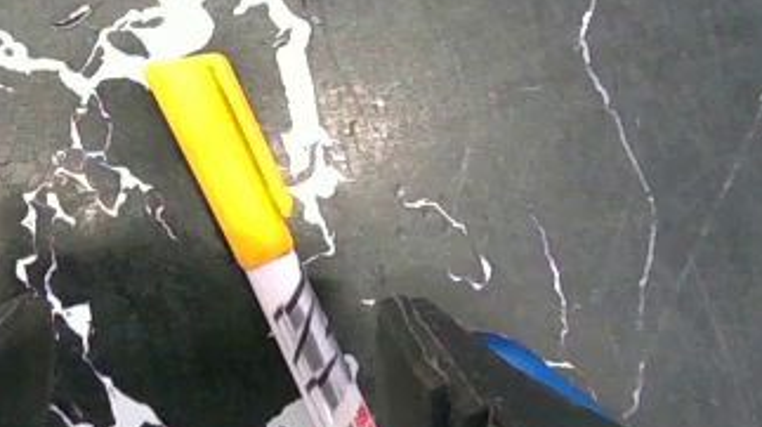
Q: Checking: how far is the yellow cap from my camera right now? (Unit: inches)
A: 7 in
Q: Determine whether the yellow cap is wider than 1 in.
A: No
